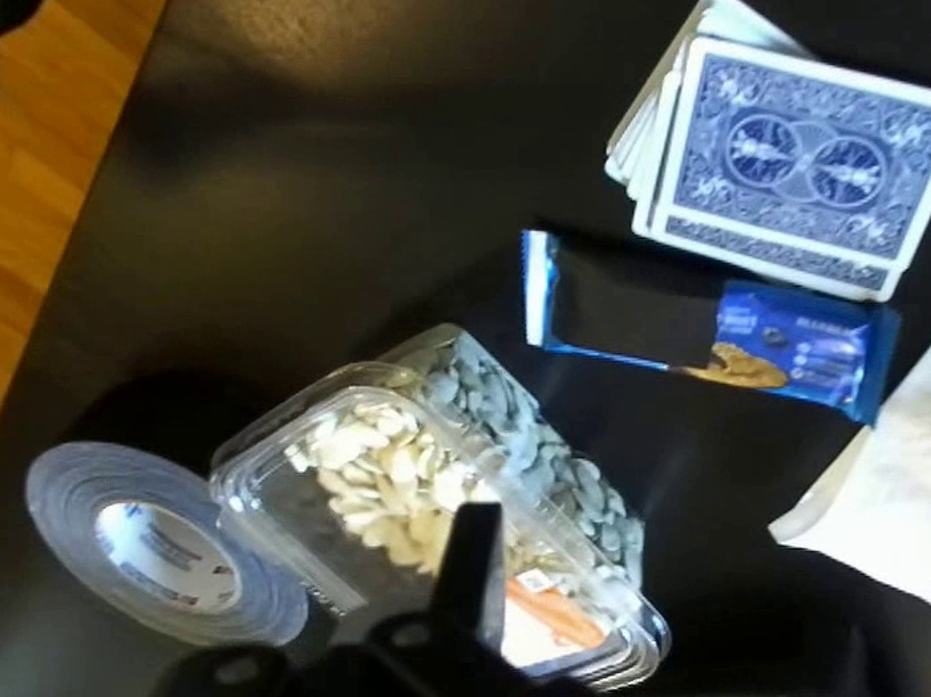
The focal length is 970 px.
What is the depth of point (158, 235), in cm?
42.4
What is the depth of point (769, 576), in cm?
46.5
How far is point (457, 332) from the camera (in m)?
0.41
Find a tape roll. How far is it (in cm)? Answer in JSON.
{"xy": [124, 510], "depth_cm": 49.4}
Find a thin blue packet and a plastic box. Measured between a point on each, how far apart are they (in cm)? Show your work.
Thin blue packet: at (650, 308), depth ~ 36.6 cm
Plastic box: at (413, 437), depth ~ 37.4 cm
Gap in the image plane ~ 10.2 cm
Depth gap = 37.4 - 36.6 = 0.8 cm
Straight-line distance = sqrt(gap in the image plane**2 + depth gap**2) = sqrt(10.2**2 + 0.8**2) = 10.2 cm
